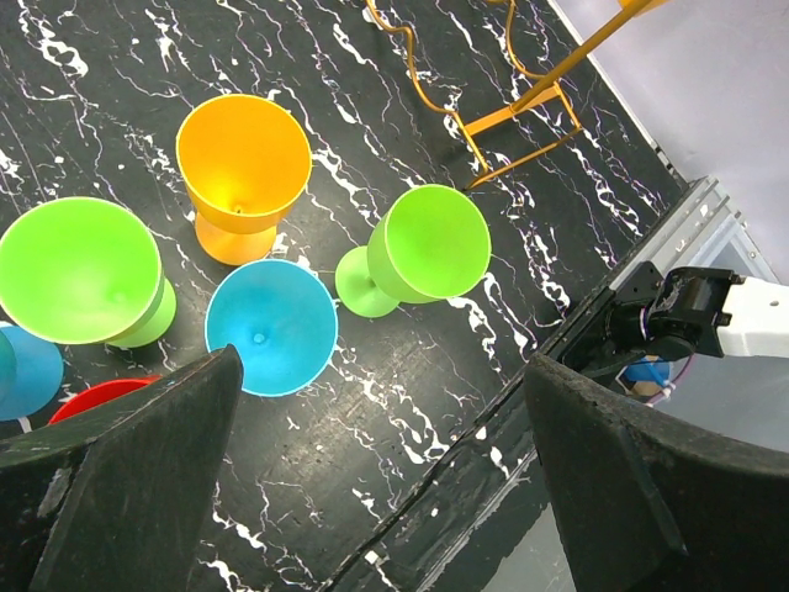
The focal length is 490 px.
### The green cup seen at <425, 253> doesn't move. Which way, right or left, does the orange cup seen at <244, 157> need to travel in the image to reach it?
Right

### Along the camera's axes, how far is it from the green cup seen at <425, 253> to the blue cup seen at <269, 308> in each of left/right, up/down and forward/back? Give it in m.
0.125 meters left, 0.046 meters down, 0.031 meters back

### with the orange cup seen at <244, 157> as reference, is the blue cup seen at <269, 308> up or down in the image
Down

